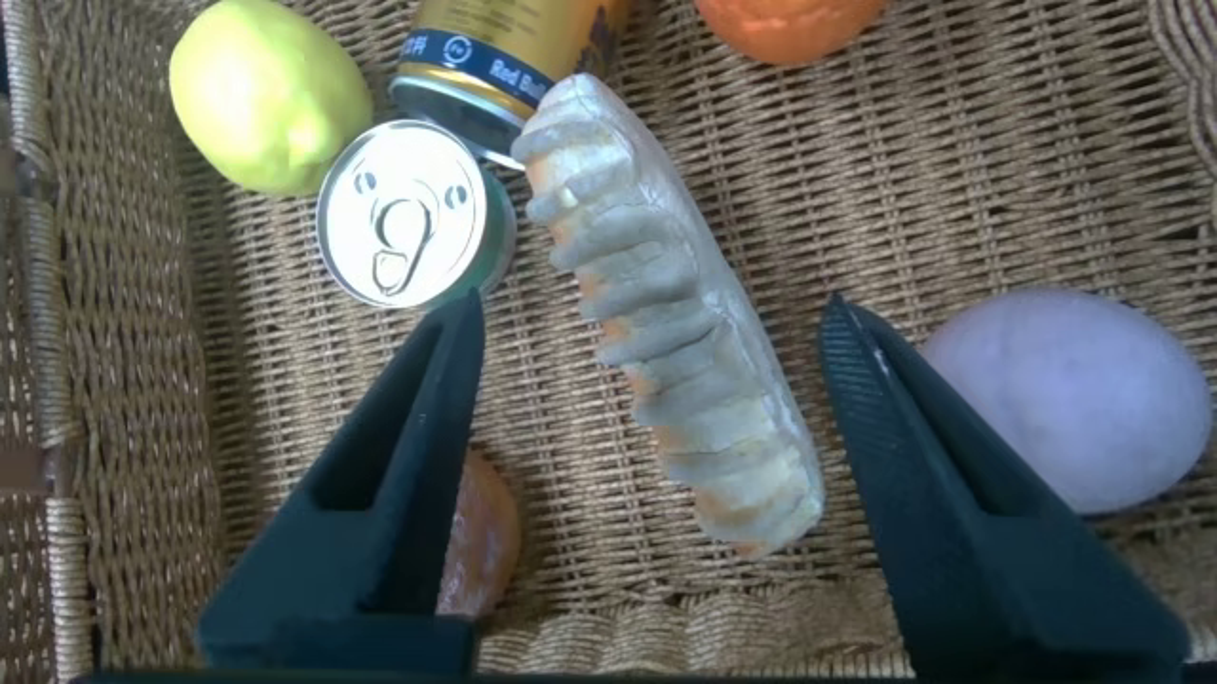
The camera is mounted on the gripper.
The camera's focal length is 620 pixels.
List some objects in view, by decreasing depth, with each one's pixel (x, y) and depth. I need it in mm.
wicker basket: [181, 341]; 259 mm
silver can: [407, 215]; 214 mm
yellow lemon: [267, 95]; 204 mm
gold Red Bull can: [474, 69]; 182 mm

